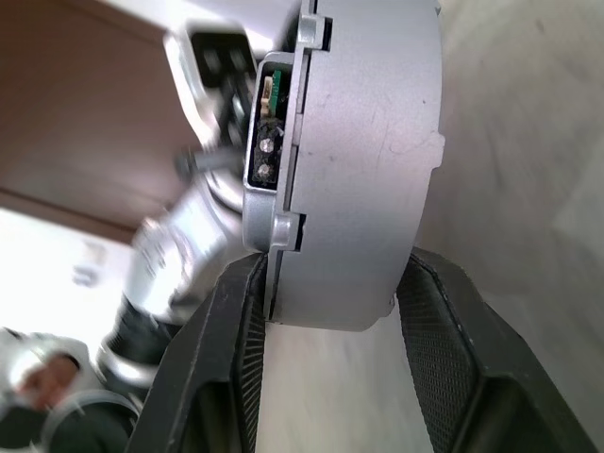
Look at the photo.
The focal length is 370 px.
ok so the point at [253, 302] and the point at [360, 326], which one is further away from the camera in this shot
Looks like the point at [360, 326].
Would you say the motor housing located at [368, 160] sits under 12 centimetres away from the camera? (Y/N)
Y
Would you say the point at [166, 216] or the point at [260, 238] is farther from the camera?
Probably the point at [166, 216].
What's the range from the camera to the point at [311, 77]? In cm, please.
It's about 7.4 centimetres away.
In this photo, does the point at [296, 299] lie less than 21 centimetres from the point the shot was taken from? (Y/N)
Y
